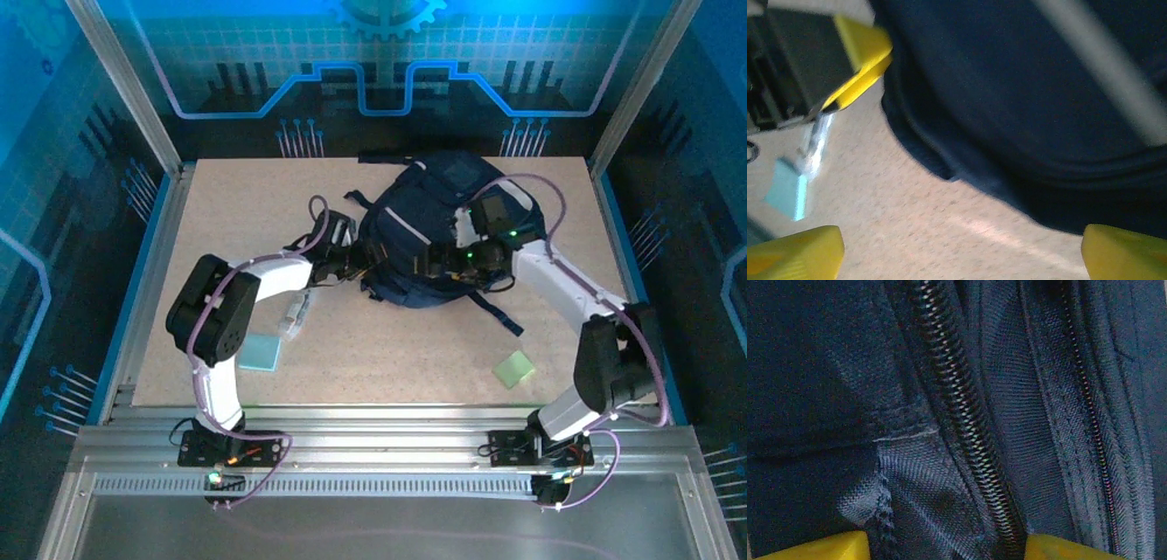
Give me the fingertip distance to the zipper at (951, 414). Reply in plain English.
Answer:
Measured at the fingertips, my distance to the zipper at (951, 414) is 38 millimeters.
